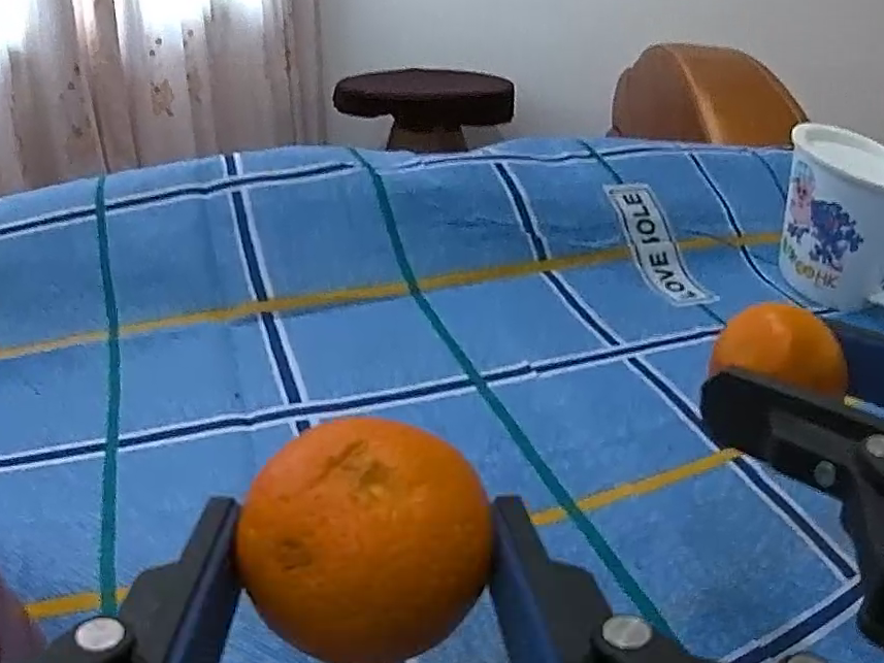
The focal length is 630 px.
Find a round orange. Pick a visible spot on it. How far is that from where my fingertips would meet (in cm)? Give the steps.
Where the fingertips would meet: pixel (362, 517), depth ≈ 13.1 cm
Round orange: pixel (367, 521), depth ≈ 9.7 cm
Ahead = object depth - fingertip depth = 9.7 - 13.1 = -3.4 cm
Right of the fingertips ≈ 0.1 cm
Down from the fingertips ≈ -0.8 cm
Total distance = √(ahead² + right² + down²) = √((-3.4)² + 0.1² + (-0.8)²) = 3.5 cm
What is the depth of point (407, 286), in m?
0.327
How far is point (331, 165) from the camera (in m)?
0.345
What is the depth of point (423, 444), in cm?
11.0
